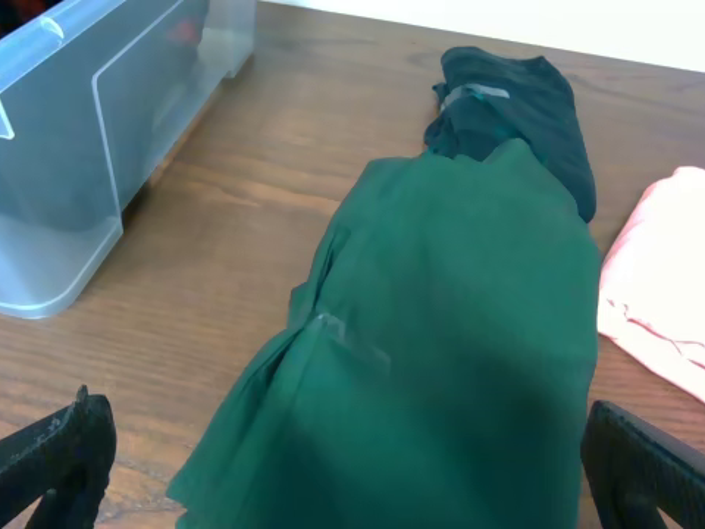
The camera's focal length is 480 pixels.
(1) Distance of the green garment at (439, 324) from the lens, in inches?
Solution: 8.8 inches
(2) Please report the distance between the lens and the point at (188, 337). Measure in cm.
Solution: 24.9 centimetres
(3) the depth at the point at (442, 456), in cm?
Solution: 18.3 centimetres
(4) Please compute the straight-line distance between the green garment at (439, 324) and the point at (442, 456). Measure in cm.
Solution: 6.1 centimetres
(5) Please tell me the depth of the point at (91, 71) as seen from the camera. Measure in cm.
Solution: 21.2 centimetres
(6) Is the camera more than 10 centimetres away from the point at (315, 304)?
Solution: yes
